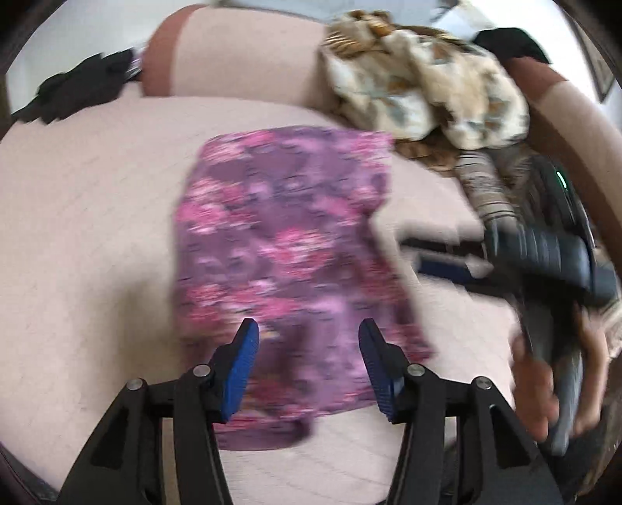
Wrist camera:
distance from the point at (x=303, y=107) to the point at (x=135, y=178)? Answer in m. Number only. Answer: 0.382
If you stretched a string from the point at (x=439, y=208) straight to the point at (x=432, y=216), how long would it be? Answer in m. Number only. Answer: 0.038
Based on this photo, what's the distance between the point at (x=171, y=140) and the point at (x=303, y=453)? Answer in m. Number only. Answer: 0.440
